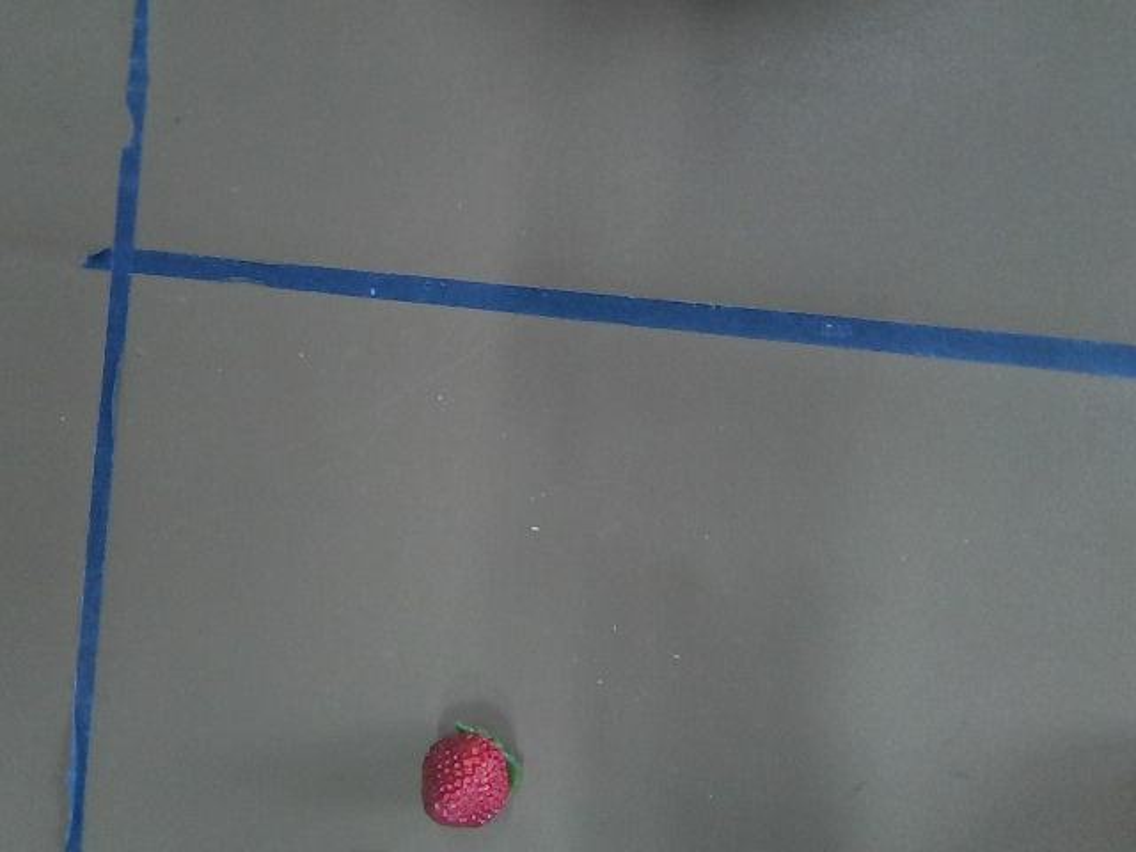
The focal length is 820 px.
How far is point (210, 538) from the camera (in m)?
0.33
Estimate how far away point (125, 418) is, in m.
0.34
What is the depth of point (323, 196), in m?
0.31
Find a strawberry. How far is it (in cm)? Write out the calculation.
Pixel: (471, 776)
Opposite edges: (429, 815), (500, 744)
Apparent size = sqrt((500 - 429)^2 + (815 - 744)^2) = 100 px
True size: about 3.3 cm
Depth = focal length * true size / apparent size = 820 * 3.3 / 100 = 27.1 cm
